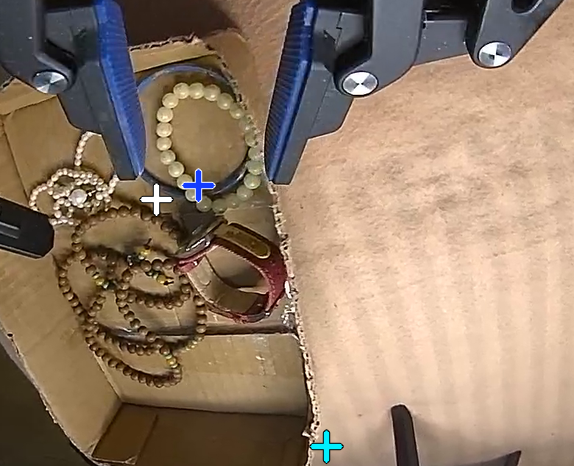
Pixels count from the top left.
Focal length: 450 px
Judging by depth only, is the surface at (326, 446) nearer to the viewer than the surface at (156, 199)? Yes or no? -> no
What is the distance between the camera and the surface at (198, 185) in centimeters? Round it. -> 23 centimetres
